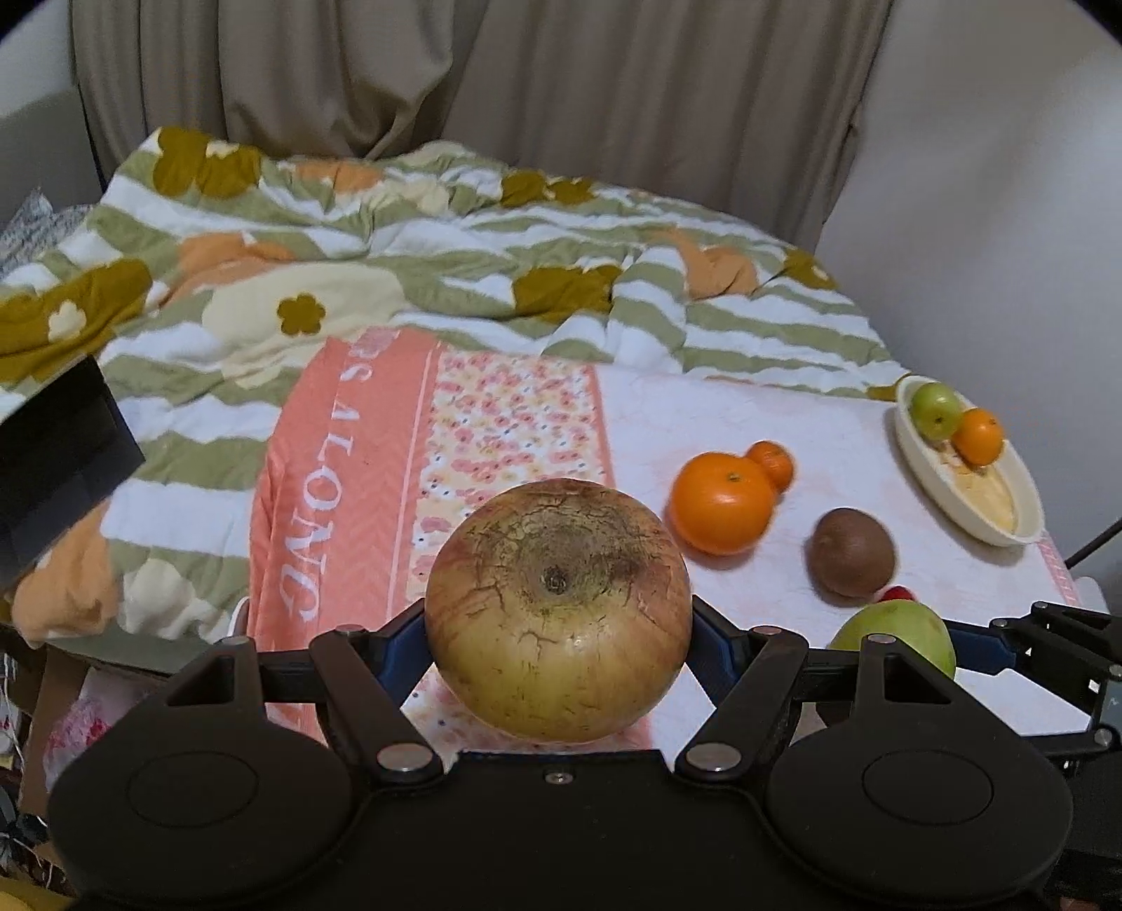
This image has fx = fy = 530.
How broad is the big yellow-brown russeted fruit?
6.3 cm.
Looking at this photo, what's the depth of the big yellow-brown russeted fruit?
10.9 cm.
